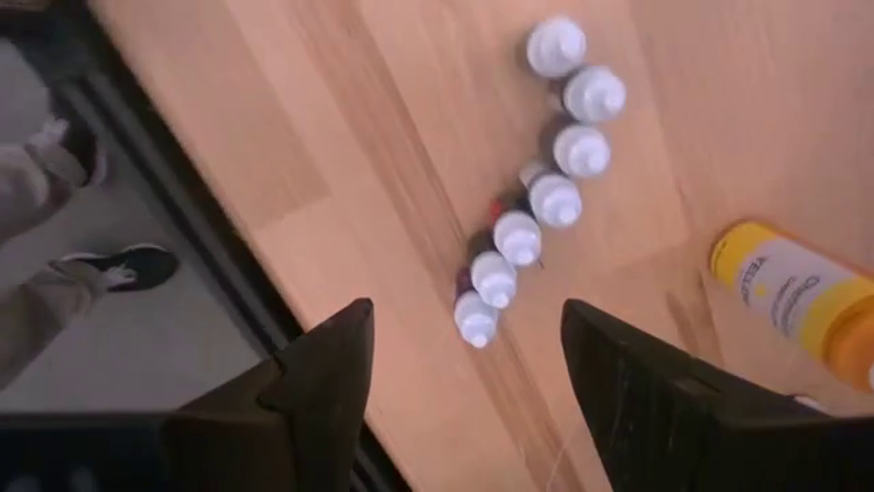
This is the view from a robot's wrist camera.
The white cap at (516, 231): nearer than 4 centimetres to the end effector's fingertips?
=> nope
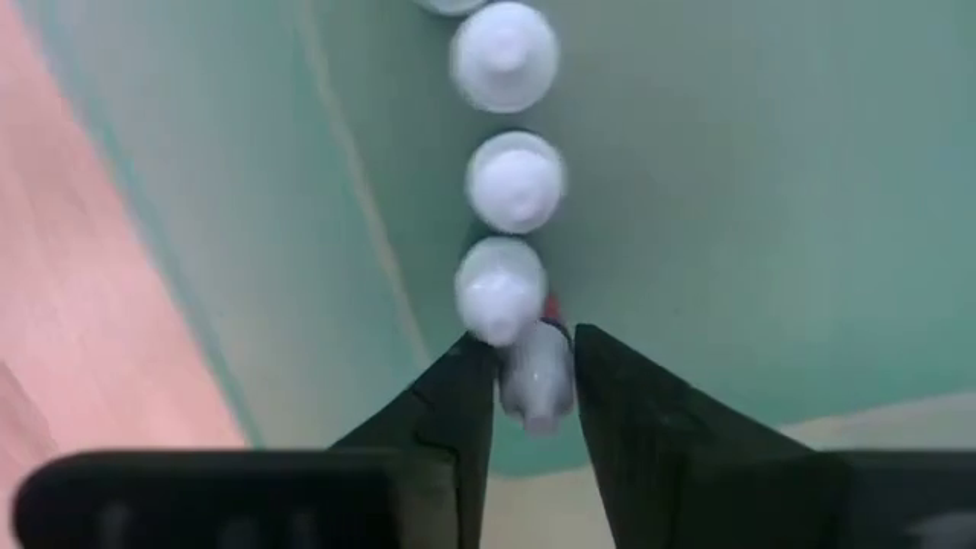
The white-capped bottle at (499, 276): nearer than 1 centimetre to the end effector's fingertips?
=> nope
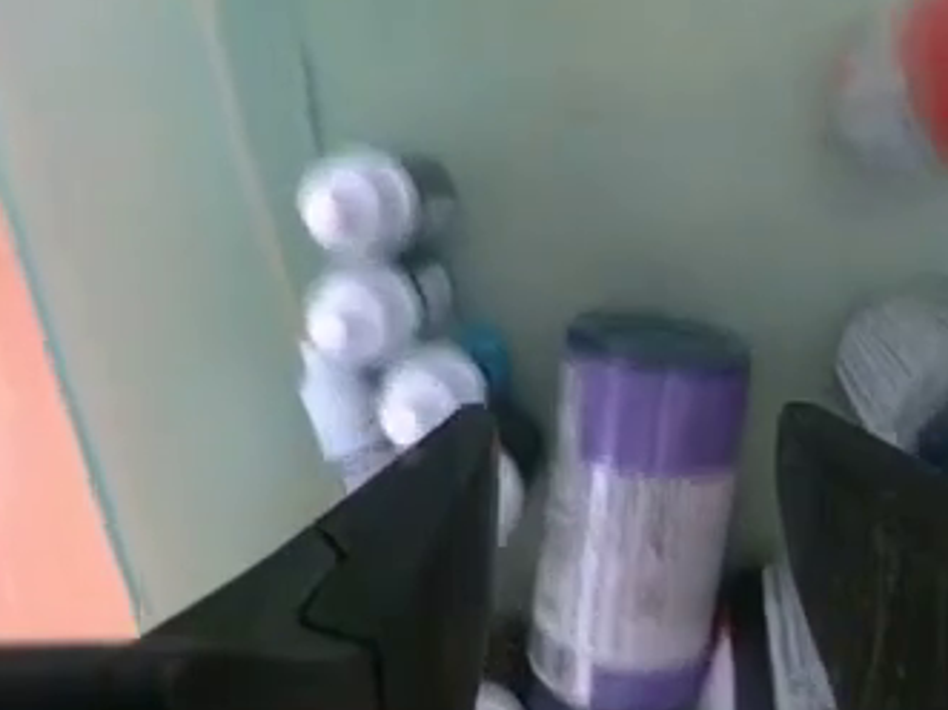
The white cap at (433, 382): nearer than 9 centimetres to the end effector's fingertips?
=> yep
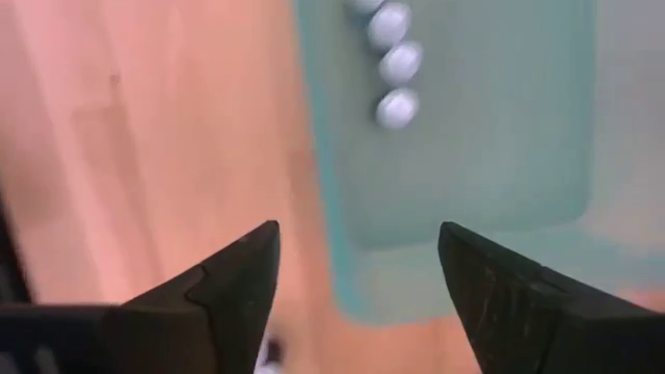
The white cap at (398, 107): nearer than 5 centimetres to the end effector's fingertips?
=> nope
